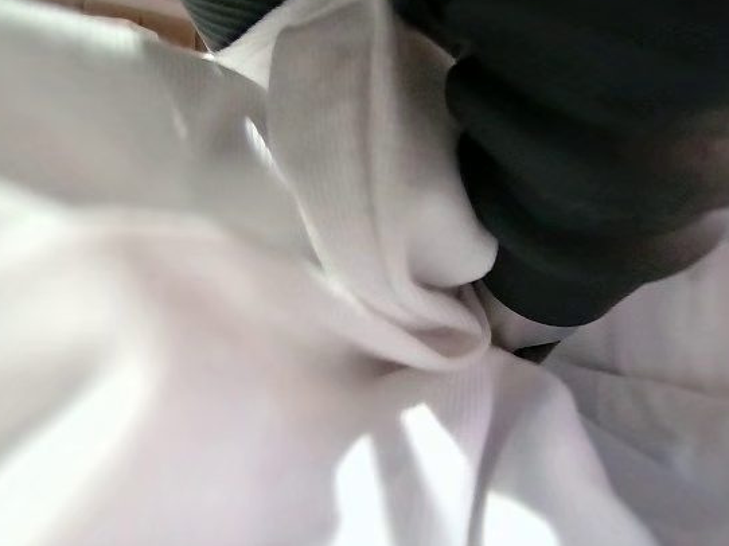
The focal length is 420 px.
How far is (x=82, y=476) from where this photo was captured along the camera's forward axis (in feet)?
0.261

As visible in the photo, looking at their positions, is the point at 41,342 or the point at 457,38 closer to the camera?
the point at 457,38

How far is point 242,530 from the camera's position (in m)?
0.080

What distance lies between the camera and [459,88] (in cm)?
6.4

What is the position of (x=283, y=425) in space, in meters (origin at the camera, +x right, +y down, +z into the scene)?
(-0.017, 0.032, 0.089)

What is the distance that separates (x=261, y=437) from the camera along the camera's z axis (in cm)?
8.8

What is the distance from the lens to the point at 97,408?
87 mm

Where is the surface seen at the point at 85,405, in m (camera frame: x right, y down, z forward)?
(-0.057, 0.027, 0.088)

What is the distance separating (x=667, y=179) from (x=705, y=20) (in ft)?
0.067

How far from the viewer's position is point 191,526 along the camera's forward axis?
79 millimetres

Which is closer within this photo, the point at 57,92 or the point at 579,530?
the point at 579,530

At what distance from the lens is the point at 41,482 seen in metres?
0.079

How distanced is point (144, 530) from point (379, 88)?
8.8 cm

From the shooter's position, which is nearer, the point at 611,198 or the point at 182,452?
the point at 611,198

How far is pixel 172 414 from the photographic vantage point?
0.288 feet

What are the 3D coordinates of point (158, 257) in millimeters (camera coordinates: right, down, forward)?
(-47, -4, 99)

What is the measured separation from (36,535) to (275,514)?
4.0 centimetres

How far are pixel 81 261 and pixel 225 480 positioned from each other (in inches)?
2.35

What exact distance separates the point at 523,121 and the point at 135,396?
90 millimetres

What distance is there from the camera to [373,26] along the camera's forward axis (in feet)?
0.210

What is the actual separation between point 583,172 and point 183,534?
0.092m
